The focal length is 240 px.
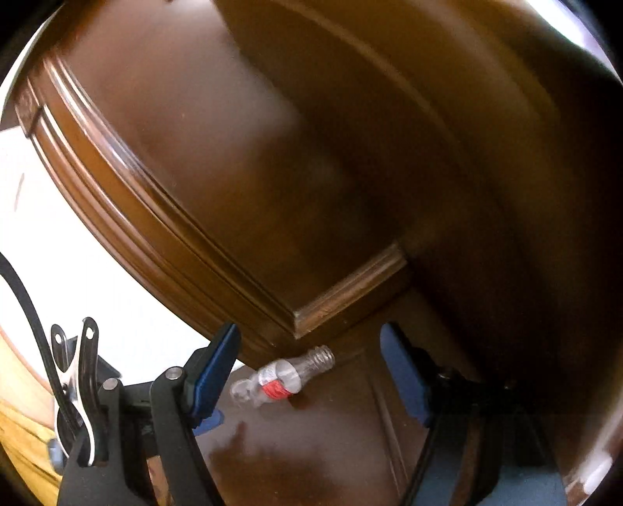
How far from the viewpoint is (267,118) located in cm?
10.0

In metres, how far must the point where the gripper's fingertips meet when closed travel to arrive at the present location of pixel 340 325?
0.02

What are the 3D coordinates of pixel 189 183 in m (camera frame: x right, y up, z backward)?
(-0.064, 0.041, -0.111)

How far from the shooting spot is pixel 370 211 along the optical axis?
5.05 inches

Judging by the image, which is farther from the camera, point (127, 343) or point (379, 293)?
point (127, 343)

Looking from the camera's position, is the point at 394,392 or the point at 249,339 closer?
the point at 394,392

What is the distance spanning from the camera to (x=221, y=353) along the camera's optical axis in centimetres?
8.7

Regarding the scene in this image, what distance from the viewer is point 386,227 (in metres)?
0.13

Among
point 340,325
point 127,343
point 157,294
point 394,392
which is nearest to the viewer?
point 394,392

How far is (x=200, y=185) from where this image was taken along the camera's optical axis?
112 millimetres

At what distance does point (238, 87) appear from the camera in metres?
0.09

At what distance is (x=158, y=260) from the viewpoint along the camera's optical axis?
11.2cm

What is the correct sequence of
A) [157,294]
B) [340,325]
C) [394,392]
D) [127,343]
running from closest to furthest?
[394,392] < [157,294] < [340,325] < [127,343]

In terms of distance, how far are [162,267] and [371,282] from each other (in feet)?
0.40

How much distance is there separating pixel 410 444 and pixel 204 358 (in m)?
0.09

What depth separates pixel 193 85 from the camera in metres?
0.09

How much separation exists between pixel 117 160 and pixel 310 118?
10.7 centimetres

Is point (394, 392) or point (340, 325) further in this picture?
point (340, 325)

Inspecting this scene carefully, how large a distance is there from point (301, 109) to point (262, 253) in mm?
81

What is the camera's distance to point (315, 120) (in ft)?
0.33

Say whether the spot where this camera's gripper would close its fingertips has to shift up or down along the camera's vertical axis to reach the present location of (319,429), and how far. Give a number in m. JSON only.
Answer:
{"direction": "down", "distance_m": 0.054}

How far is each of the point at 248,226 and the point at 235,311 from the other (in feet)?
0.17

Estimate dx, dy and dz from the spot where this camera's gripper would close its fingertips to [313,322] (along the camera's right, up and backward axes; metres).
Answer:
(0.001, -0.001, -0.015)

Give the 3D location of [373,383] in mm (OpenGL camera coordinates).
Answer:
(32, -63, -107)

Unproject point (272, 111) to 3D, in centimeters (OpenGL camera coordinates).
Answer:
(-1.8, 7.3, -9.9)

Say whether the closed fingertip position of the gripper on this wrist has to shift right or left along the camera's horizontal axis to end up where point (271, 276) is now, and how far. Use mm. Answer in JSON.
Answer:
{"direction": "left", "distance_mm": 24}

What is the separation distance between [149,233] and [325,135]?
0.346ft
